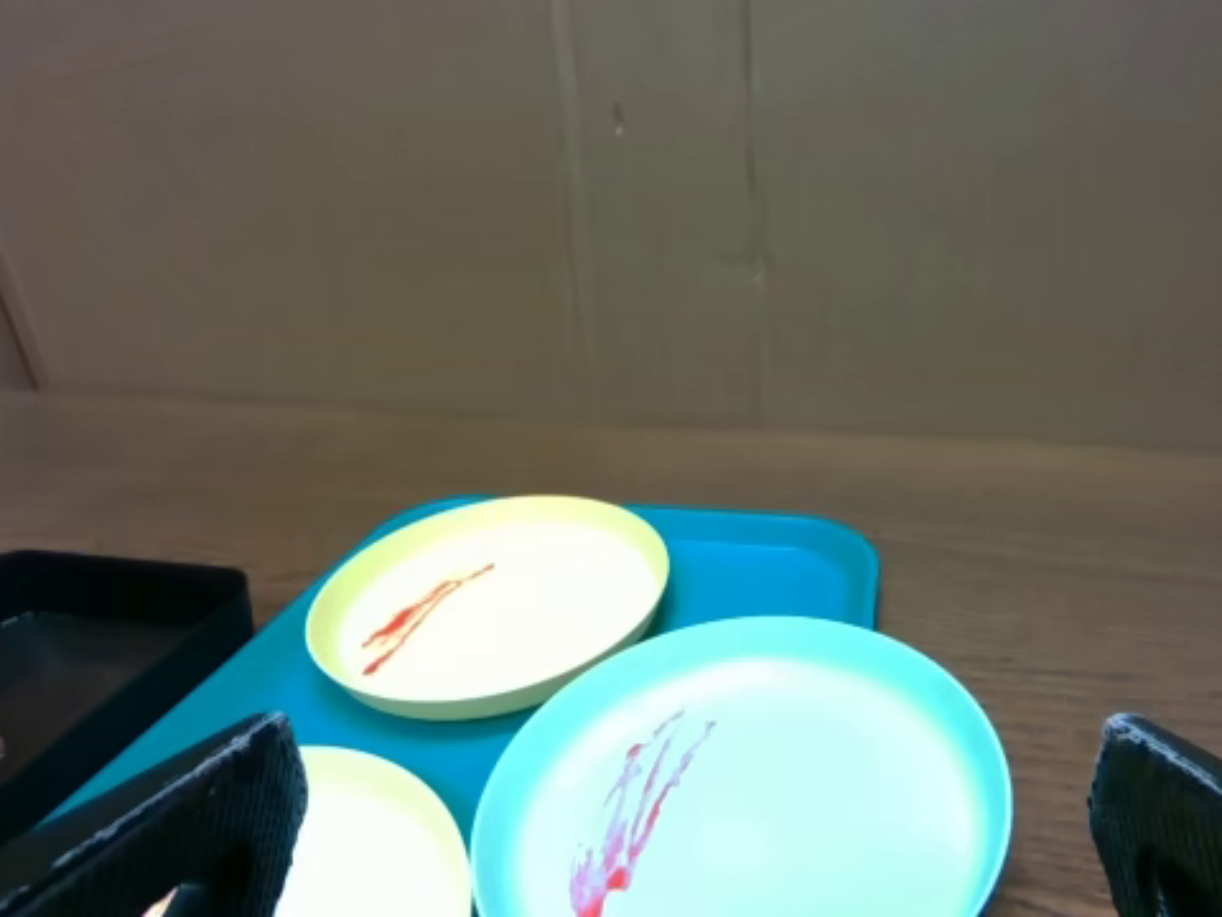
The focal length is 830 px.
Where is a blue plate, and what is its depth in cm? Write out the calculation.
Location: (759, 775)
Edges: (497, 766), (1006, 766)
Size in the image = 1006 − 497 = 509 px
True size ≈ 18.9 cm
Depth = focal length × true size ÷ size in the image = 830 × 18.9 ÷ 509 = 30.8 cm
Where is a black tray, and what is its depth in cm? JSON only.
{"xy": [64, 640], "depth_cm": 45.1}
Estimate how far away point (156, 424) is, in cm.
77.8
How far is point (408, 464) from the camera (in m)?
0.65
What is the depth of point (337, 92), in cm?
66.3
